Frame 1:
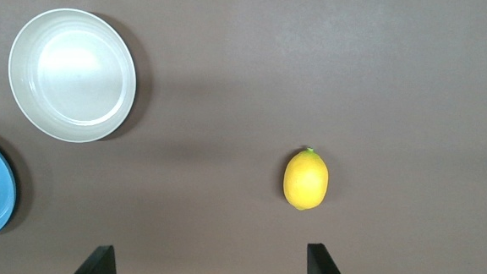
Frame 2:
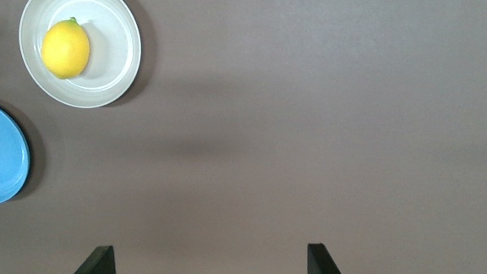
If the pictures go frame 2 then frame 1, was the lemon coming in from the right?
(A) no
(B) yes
A

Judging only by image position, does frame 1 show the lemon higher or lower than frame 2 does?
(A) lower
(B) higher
A

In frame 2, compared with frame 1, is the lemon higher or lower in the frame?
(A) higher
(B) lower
A

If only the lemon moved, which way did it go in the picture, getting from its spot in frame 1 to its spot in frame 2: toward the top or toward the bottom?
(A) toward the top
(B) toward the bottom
A

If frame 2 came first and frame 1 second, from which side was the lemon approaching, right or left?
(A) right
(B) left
B

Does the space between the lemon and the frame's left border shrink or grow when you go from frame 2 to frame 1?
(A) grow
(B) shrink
A

